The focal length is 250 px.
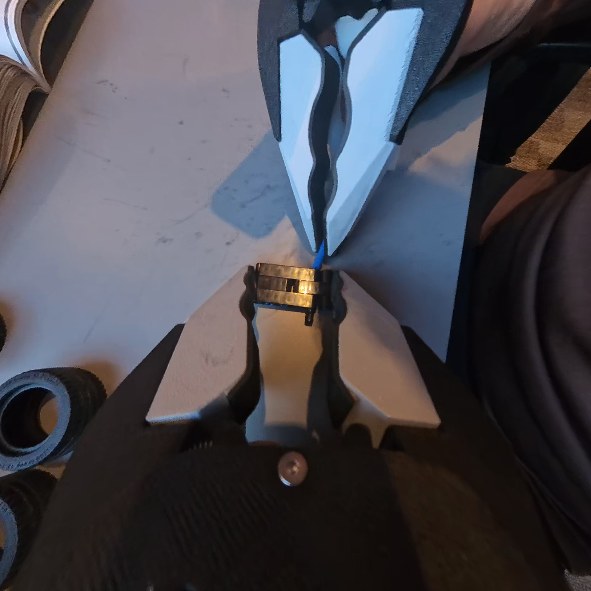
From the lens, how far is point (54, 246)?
15.6cm

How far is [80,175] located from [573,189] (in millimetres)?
343

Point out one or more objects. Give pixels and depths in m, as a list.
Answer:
- white table [128,191]: 0.167 m

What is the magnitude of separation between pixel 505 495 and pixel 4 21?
33.0 cm

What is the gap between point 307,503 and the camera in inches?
1.78

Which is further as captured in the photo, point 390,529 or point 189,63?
point 189,63

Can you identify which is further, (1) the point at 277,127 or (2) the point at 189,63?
(2) the point at 189,63

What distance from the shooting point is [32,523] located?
108 mm

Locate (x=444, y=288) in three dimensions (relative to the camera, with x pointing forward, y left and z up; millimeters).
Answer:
(154, -93, 4)

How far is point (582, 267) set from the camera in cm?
14.9

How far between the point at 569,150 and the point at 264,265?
1.536 feet

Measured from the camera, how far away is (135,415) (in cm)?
6.3

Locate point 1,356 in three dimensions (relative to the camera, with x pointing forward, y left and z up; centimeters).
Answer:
(14.0, 16.6, -3.5)

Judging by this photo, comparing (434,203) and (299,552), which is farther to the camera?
(434,203)

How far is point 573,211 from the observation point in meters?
0.165

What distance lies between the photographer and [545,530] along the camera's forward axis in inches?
8.06

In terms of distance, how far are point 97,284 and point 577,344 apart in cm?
28.6

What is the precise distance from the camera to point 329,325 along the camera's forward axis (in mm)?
147
